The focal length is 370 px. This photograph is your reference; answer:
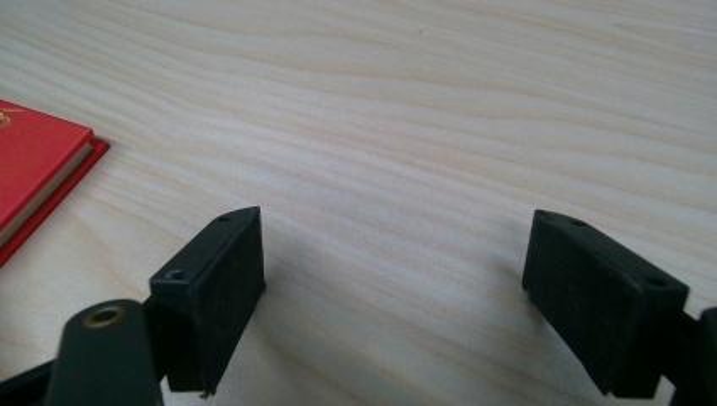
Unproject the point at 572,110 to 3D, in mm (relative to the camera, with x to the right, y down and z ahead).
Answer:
(80, -34, 137)

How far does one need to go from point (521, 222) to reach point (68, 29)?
202mm

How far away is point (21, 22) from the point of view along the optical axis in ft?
0.534

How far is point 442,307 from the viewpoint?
0.330ft

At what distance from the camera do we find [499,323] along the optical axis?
0.323 ft

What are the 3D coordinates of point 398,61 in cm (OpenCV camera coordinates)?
(1.6, -5.8, 15.0)

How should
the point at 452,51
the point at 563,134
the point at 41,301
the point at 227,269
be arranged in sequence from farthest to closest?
the point at 452,51
the point at 563,134
the point at 41,301
the point at 227,269

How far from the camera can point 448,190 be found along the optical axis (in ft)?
0.391

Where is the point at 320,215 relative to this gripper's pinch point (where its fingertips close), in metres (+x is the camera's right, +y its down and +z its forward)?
(-0.020, -0.003, 0.002)

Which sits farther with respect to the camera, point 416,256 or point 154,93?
point 154,93

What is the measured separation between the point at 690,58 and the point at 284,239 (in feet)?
0.587

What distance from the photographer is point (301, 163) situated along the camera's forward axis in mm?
125

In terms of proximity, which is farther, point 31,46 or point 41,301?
point 31,46

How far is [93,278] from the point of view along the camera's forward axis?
10.4 centimetres

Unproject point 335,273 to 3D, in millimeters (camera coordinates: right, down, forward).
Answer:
(-6, 20, 105)

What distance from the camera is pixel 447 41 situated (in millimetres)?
156

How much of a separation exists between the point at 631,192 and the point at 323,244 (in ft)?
0.332

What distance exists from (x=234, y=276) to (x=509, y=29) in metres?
0.156

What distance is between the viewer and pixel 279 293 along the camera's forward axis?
10.2 centimetres

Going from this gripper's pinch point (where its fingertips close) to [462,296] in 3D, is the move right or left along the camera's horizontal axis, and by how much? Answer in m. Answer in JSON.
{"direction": "right", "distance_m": 0.020}

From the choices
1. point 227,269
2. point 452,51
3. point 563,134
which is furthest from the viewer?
point 452,51

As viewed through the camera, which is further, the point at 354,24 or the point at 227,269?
the point at 354,24

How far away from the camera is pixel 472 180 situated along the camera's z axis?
12.1 centimetres

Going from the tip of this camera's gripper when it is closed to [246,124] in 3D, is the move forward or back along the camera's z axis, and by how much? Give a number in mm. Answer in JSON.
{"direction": "forward", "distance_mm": 21}

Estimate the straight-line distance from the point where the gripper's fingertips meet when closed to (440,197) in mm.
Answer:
20

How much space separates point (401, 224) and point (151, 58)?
12.5cm

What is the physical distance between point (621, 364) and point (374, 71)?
123mm
